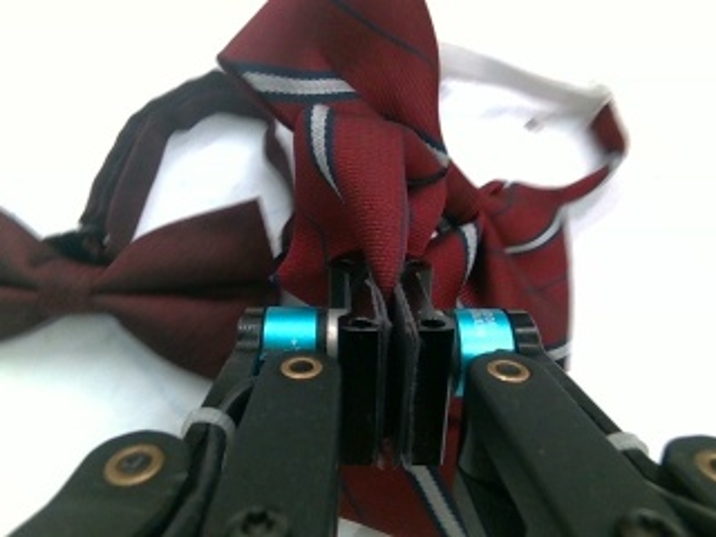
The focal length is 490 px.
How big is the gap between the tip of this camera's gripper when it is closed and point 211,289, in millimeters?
57

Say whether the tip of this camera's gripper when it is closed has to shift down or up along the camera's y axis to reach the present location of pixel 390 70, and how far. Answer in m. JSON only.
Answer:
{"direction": "up", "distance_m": 0.052}

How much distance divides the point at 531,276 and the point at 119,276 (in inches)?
5.15

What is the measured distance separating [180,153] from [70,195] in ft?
0.15

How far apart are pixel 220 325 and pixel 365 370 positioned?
74mm

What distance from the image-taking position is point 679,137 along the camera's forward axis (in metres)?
0.20

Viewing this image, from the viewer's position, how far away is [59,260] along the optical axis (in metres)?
0.14

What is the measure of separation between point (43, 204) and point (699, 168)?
252 mm

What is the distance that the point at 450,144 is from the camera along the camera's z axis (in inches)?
7.69

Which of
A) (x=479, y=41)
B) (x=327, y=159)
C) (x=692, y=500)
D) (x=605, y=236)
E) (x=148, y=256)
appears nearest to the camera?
(x=692, y=500)

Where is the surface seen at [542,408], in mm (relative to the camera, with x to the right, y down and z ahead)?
(24, 18, 64)

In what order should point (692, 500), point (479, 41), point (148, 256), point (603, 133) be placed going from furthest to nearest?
1. point (479, 41)
2. point (603, 133)
3. point (148, 256)
4. point (692, 500)

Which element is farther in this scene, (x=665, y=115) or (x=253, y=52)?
(x=665, y=115)

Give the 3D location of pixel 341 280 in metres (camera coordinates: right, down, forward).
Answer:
(-0.004, 0.003, 0.100)

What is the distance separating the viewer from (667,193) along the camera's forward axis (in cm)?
18.9

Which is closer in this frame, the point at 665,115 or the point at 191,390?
the point at 191,390

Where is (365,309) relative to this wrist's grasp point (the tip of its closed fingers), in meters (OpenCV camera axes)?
(-0.001, 0.000, -0.026)

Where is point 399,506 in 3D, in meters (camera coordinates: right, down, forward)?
(0.009, 0.050, 0.102)

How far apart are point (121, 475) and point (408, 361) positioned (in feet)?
0.15

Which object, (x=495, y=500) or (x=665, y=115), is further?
(x=665, y=115)

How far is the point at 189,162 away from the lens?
18.7 cm

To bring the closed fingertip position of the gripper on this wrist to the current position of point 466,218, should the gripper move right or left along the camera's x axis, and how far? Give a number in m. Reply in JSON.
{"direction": "right", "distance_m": 0.032}

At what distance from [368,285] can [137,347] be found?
9.7cm

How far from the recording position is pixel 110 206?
0.530ft

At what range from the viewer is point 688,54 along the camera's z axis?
221 millimetres

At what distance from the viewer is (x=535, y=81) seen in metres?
0.21

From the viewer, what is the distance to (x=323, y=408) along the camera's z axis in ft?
0.21
